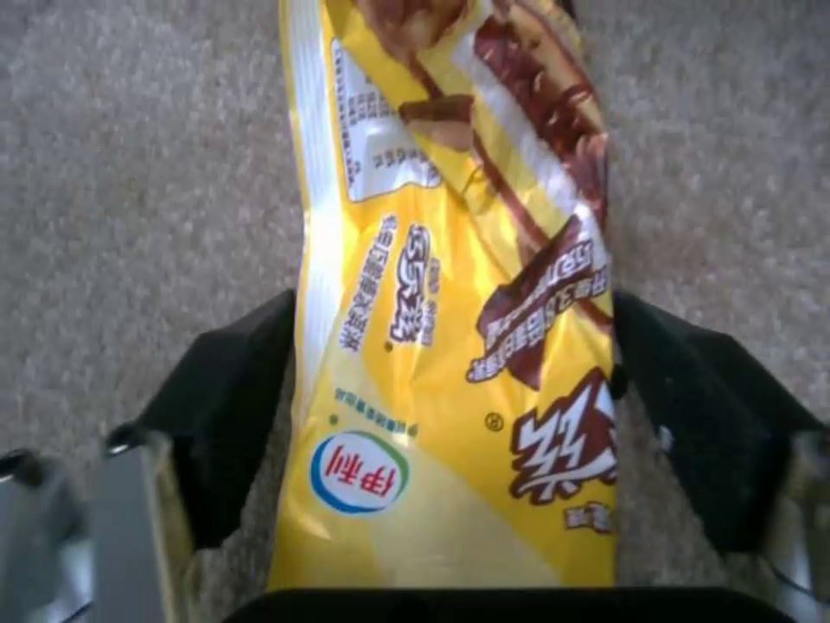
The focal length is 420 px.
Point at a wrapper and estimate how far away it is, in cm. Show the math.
Location: (450, 328)
Edges: (298, 295), (610, 295)
Span in the image = 610 - 298 = 312 px
Physical span ~ 8.0 cm
Depth = focal length * physical span / span in the image = 420 * 8.0 / 312 = 10.8 cm
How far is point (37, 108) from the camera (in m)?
0.146
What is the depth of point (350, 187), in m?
0.118
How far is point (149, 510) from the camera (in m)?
0.064
